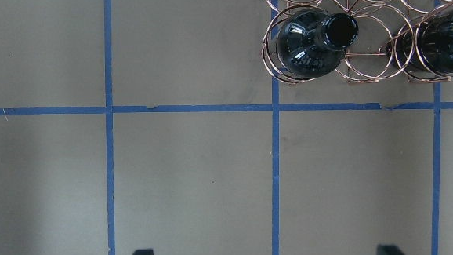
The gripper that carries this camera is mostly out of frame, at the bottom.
What's the remaining forward stroke to the bottle @ (313,58)?
1) 13.8 centimeters 2) 6.2 centimeters 3) 9.2 centimeters 4) 20.5 centimeters
4) 20.5 centimeters
Identify whether the bottle @ (313,58) is left or right of the gripper in the image.
1) left 2) right
2) right
Seen from my wrist camera, is the bottle @ (313,58) above or below my line, and how far?
1) up: 9.6 centimeters 2) down: 9.6 centimeters
1) up: 9.6 centimeters
